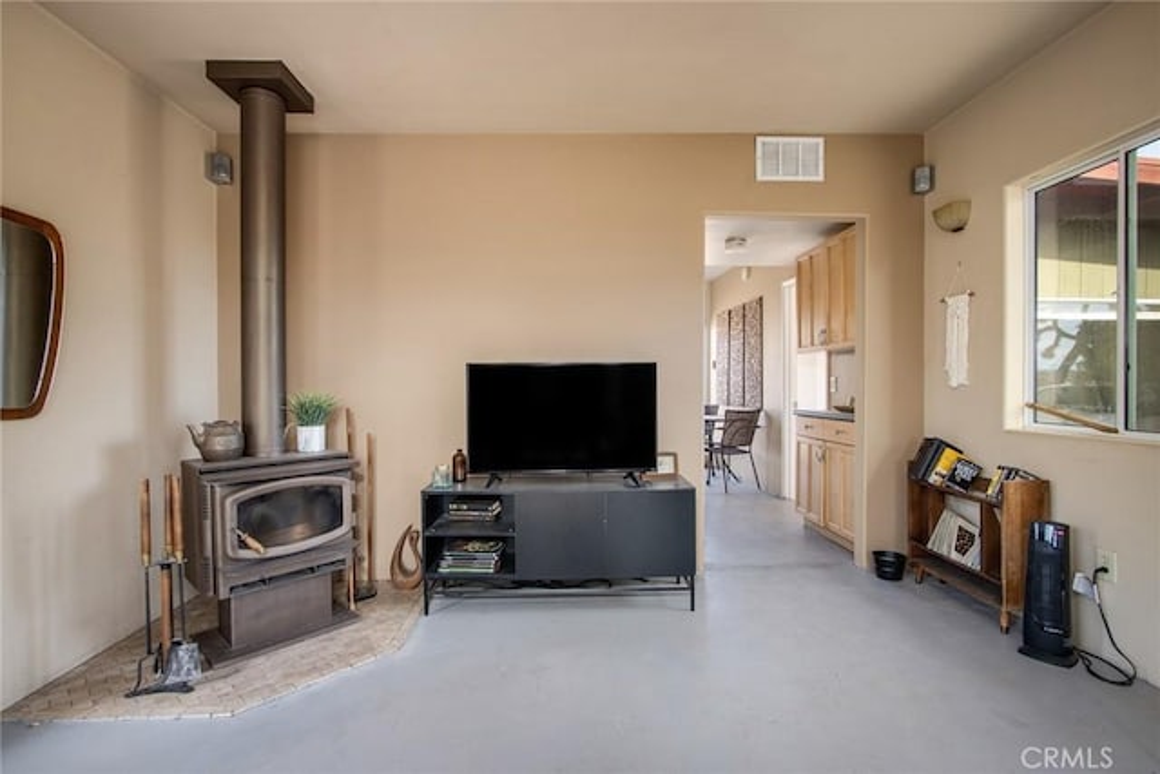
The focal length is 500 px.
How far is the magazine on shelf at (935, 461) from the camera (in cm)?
296.7
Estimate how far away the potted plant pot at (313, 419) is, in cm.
264.3
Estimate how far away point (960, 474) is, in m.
2.76
